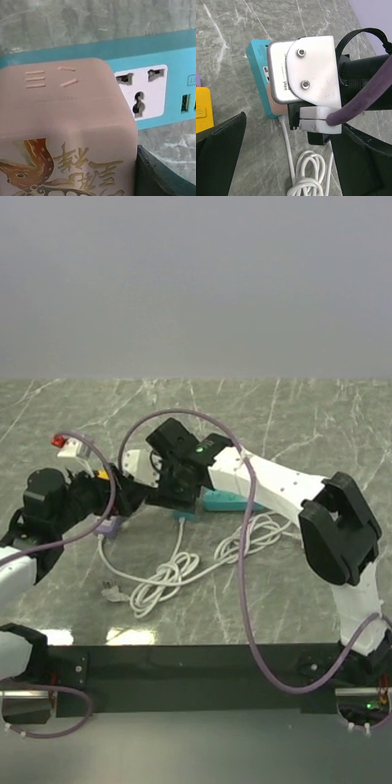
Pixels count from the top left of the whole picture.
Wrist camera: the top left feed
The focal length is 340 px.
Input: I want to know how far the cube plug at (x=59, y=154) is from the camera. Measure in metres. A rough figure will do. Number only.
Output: 0.12
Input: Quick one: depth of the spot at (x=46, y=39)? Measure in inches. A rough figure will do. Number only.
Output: 8
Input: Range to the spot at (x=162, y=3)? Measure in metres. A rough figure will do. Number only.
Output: 0.21
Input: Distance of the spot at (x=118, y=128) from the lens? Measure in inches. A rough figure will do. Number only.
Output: 5
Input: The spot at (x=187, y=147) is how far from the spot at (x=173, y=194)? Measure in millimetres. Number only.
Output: 190
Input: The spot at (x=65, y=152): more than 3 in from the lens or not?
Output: Yes
